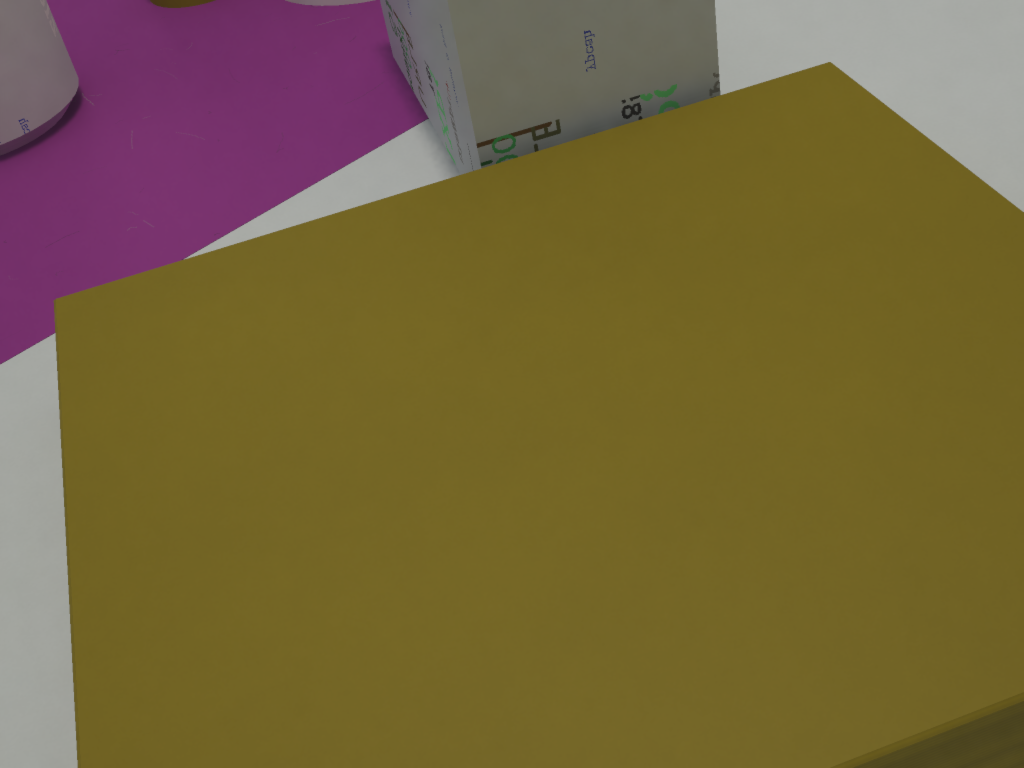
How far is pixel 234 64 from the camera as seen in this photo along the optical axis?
451 mm

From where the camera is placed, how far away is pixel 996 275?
0.26 metres

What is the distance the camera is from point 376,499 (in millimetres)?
234

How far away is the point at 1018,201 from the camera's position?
0.31 m

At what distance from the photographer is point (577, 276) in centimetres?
27.7

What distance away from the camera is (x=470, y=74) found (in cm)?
31.1

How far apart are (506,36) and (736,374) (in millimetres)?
113

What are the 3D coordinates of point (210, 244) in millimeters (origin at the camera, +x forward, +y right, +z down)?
(360, -86, -40)

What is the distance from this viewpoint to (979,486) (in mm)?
213

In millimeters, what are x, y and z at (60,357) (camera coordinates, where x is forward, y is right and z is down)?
(285, -102, -6)

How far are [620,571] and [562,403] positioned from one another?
1.77 inches

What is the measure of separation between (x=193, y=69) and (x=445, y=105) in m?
0.14

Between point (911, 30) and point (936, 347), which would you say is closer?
point (936, 347)

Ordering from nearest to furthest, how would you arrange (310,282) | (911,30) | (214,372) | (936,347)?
(936,347) → (214,372) → (310,282) → (911,30)

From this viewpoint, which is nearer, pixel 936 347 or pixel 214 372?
pixel 936 347

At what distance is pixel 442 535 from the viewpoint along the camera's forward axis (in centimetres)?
22.4

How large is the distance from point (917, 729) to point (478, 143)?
19.2 cm

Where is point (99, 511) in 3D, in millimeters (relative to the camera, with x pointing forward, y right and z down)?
(244, -79, 24)

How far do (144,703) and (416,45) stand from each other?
0.739ft

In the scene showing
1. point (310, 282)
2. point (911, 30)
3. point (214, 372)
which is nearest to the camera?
point (214, 372)

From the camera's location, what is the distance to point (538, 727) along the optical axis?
0.19 meters

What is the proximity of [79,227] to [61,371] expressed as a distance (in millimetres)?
111

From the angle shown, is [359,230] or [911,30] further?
[911,30]
